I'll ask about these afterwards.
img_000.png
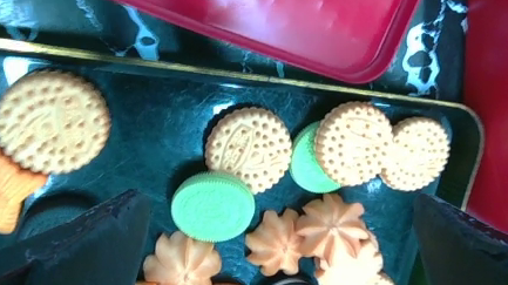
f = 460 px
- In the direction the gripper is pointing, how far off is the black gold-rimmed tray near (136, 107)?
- 0.078 metres
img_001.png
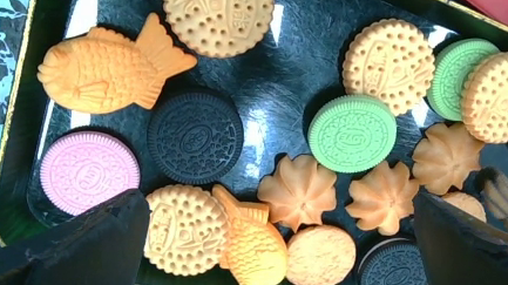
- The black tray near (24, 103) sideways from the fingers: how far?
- 0.110 metres to the left
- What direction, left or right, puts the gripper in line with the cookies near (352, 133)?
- right
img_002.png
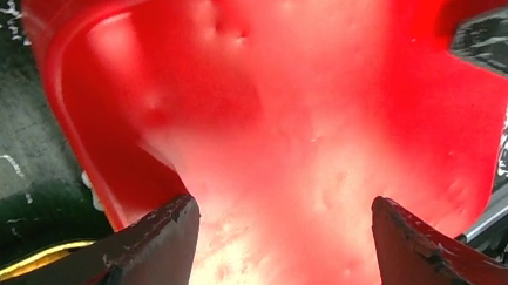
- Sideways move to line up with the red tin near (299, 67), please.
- 0.005 metres to the right
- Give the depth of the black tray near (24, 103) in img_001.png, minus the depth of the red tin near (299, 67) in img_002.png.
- 0.046 metres
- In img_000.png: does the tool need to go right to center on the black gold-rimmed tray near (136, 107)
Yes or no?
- no
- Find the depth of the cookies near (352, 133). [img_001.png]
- 0.224 metres
